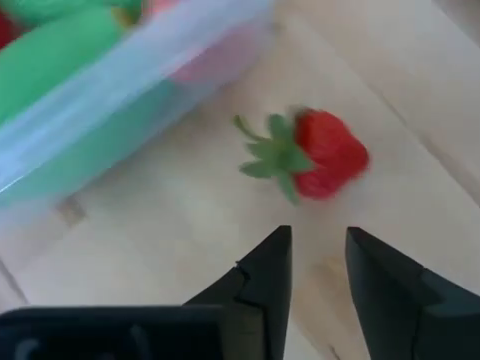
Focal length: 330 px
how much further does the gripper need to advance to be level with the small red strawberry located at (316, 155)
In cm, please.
1.7 cm
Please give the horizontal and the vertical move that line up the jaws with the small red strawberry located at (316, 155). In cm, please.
0.1 cm to the left, 2.5 cm up
